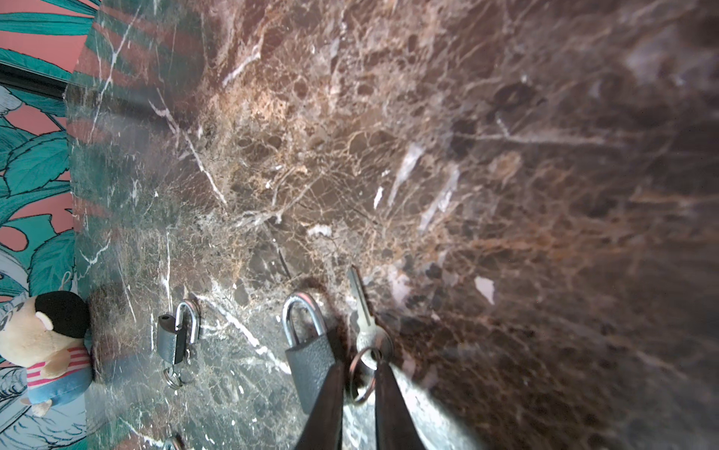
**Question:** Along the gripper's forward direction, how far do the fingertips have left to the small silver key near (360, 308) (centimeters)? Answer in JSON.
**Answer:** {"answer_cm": 2.2}

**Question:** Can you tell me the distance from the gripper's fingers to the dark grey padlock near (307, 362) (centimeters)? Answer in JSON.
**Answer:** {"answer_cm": 2.8}

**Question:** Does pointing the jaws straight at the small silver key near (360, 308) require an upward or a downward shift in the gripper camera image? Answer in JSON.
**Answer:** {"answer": "up"}

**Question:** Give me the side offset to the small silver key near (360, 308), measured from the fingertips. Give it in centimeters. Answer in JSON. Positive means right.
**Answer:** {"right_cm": 0.3}

